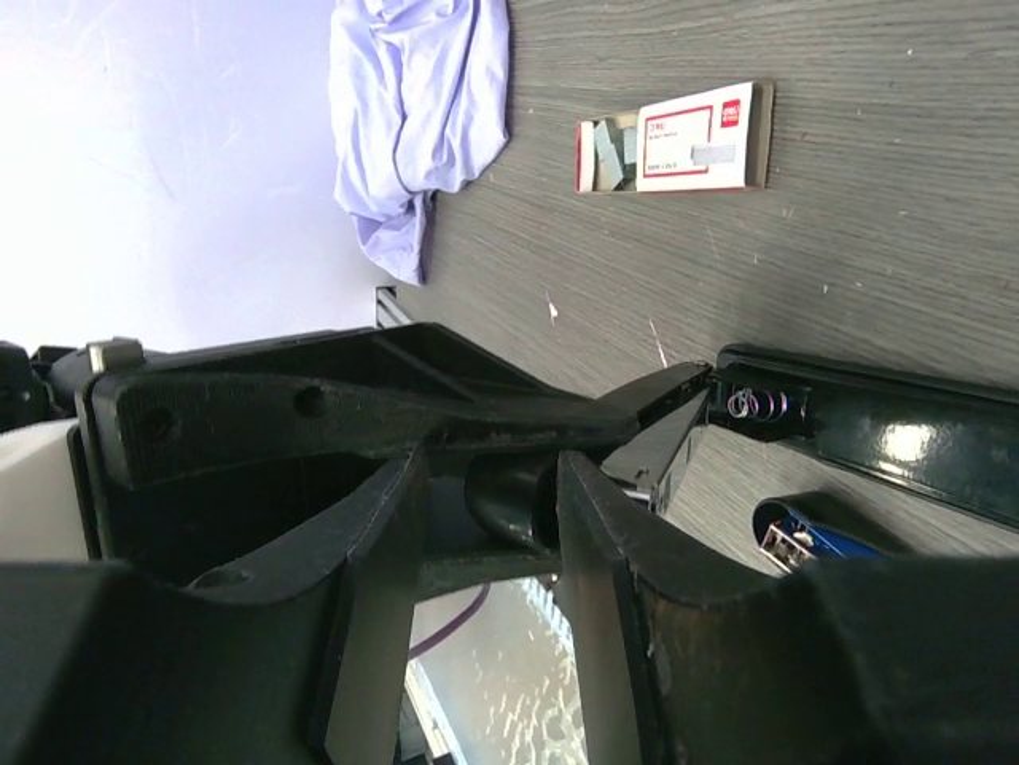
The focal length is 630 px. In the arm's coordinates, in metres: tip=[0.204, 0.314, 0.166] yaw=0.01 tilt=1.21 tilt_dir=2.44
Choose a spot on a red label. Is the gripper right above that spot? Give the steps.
Red label: at (730, 110)
Where the gripper would land: (529, 458)
Gap right in the image: about -0.066 m (measured parallel to the ground, though from here the point appears right of the landing spot)
Gap up in the image: about 0.104 m
Image right, in the arm's axes = (cos(yaw), sin(yaw)) = (cos(0.01), sin(0.01)) = (1.000, 0.010)
Image up, in the arm's axes = (-sin(yaw), cos(yaw)) = (-0.010, 1.000)
Move = gap right * image right + gap up * image up = -0.066 * (1.000, 0.010) + 0.104 * (-0.010, 1.000) = (-0.067, 0.103) m
Goal = tip + move = (0.204, 0.314) + (-0.067, 0.103) = (0.137, 0.417) m
Distance to move = sqrt((-0.067)^2 + 0.103^2) = 0.123 m
Lined up (within 0.02 m)? 0.123 >= 0.02, so no
